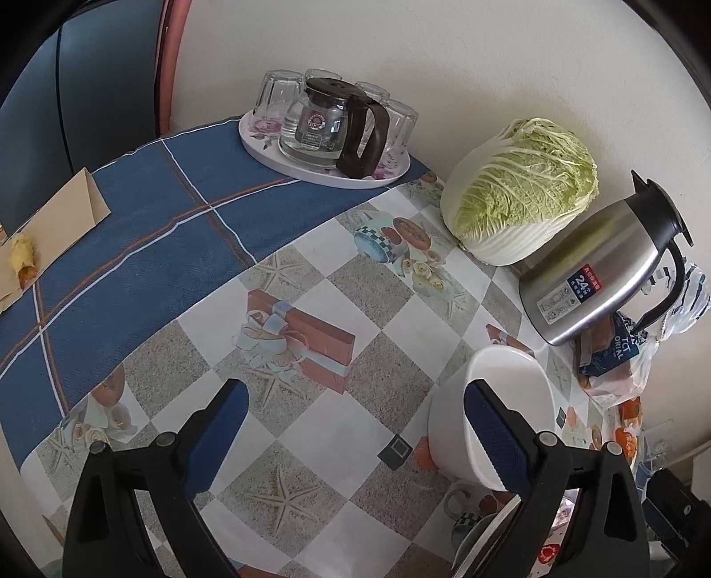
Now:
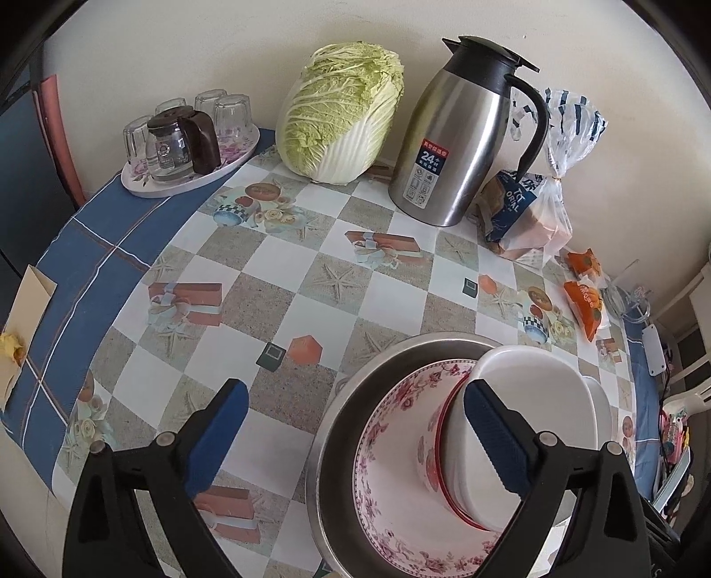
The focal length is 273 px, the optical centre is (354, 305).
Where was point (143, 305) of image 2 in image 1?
[234, 315]
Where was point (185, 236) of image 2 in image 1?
[314, 245]
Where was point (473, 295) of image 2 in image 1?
[561, 425]
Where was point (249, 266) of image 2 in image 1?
[391, 326]
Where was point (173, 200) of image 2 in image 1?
[300, 187]
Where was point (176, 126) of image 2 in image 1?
[342, 103]
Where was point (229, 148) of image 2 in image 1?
hidden
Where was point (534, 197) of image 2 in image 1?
[637, 352]
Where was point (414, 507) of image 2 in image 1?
out of view
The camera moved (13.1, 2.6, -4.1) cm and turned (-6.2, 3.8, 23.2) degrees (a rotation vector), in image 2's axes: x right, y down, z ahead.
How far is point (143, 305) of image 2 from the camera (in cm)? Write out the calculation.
In image 1: (234, 315)
Lens distortion: too large to triangulate
Depth by eye: about 23.1 cm
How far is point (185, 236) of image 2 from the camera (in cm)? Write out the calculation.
In image 1: (314, 245)
Lens distortion: too large to triangulate
Depth by eye: about 28.5 cm
